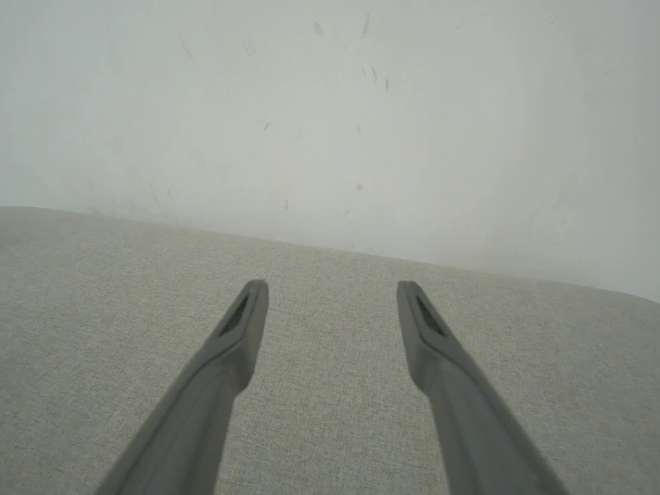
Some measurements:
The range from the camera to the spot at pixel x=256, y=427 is 22.1 centimetres.
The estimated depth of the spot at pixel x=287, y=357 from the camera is 27.5 centimetres.
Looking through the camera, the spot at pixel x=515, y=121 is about 45.3 centimetres away.
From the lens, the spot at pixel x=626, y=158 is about 43.5 centimetres away.
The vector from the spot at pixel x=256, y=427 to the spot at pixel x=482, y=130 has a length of 45.3 centimetres.
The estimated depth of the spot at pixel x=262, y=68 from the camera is 50.8 centimetres.
